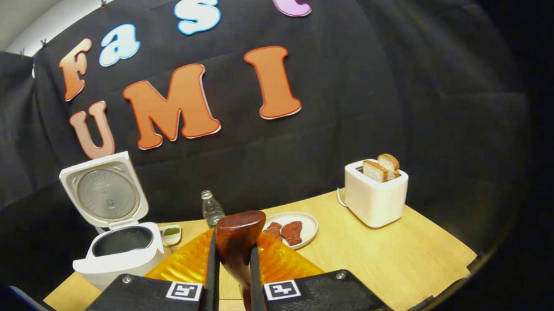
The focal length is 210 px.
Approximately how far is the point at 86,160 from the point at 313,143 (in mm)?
1124

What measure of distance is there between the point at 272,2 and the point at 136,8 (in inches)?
25.00

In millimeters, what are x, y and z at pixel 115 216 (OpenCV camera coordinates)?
(-474, 232, 440)

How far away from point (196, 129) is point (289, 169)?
0.416m

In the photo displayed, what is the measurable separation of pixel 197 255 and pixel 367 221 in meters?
0.541

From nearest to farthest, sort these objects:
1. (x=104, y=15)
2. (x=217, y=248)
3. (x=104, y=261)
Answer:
(x=217, y=248) → (x=104, y=261) → (x=104, y=15)

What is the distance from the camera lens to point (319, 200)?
0.789 m

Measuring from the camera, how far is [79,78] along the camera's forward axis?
1.762 ft

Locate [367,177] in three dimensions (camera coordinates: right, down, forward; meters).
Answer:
(0.255, 0.070, 0.518)

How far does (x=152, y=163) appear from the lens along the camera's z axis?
72.8 centimetres

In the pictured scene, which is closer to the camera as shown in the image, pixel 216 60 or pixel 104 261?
pixel 104 261

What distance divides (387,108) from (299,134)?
457 millimetres

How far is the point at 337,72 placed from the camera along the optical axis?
2.408ft

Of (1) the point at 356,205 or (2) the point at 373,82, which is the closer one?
(1) the point at 356,205

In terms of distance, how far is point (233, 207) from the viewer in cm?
84.3

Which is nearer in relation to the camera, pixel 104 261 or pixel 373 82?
pixel 104 261

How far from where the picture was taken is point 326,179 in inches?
34.14

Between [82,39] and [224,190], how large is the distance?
45.87 inches

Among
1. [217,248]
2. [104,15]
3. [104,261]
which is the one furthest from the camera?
[104,15]

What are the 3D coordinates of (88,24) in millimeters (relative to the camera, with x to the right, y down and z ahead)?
(-908, -774, 443)

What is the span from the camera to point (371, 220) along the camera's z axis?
495 millimetres

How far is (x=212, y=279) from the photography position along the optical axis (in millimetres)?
76

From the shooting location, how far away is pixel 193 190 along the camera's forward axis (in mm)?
791
